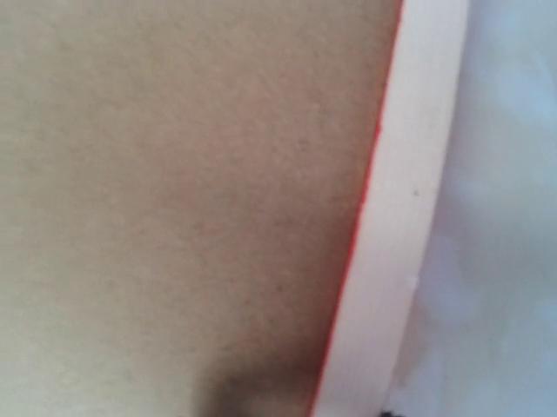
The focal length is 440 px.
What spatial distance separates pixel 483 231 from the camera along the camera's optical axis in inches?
4.34

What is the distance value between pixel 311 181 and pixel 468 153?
0.152ft

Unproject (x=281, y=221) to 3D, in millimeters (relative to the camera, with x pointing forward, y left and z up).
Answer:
(96, -2, -3)

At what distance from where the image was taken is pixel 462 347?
0.11 metres

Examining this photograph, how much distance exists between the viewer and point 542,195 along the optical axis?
0.360ft

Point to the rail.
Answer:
(409, 191)

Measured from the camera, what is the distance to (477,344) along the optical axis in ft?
0.36

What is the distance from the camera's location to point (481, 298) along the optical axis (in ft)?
0.36

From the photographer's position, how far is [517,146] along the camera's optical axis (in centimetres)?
11.1

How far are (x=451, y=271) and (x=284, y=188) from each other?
0.156 feet

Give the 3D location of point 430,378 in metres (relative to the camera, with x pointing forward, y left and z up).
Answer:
(0.105, -0.039, -0.043)

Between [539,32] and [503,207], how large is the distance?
52 mm

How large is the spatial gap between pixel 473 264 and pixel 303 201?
5.0 centimetres

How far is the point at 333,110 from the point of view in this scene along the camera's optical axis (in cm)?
9.8

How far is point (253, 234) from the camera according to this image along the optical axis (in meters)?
0.10
